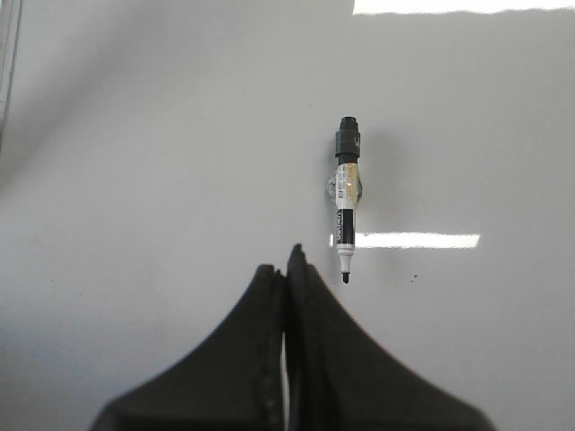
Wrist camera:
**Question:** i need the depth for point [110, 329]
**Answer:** Estimated at 14.4 in.

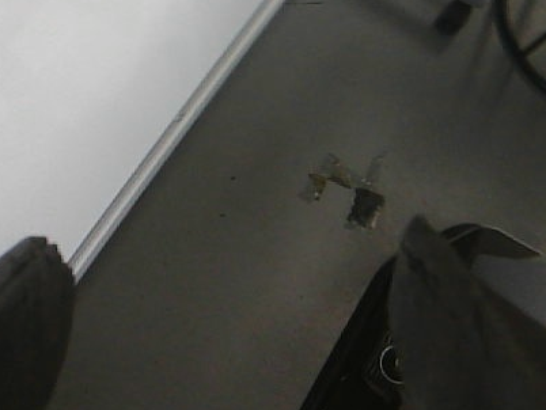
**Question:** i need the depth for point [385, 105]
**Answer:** Estimated at 46.6 in.

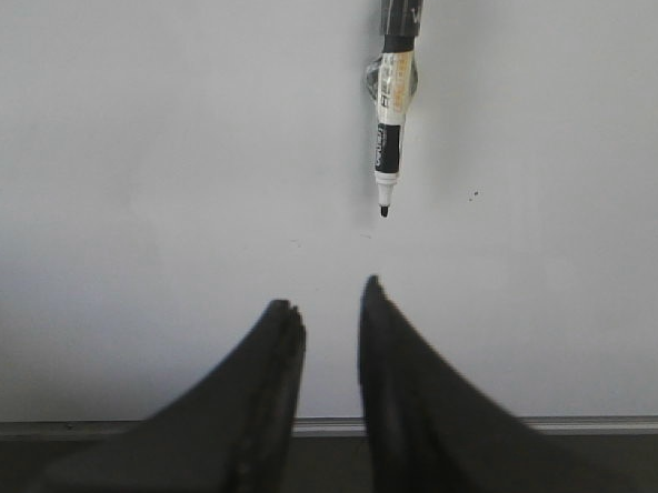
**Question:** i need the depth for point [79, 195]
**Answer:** Estimated at 13.4 in.

